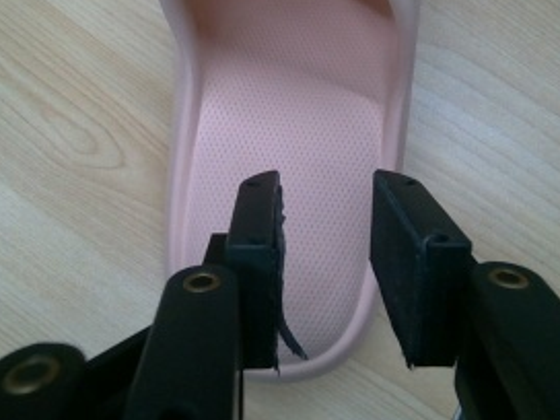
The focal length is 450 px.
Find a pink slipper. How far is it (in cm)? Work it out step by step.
Position in the image: (289, 3)
Edge pixels: (173, 154), (400, 154)
Size in the image = 400 − 173 = 227 px
True size ≈ 8.4 cm
Distance = focal length × true size / size in the image = 450 × 8.4 / 227 = 16.7 cm
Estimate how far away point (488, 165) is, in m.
0.201
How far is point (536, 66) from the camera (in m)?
0.207
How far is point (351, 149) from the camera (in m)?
0.167
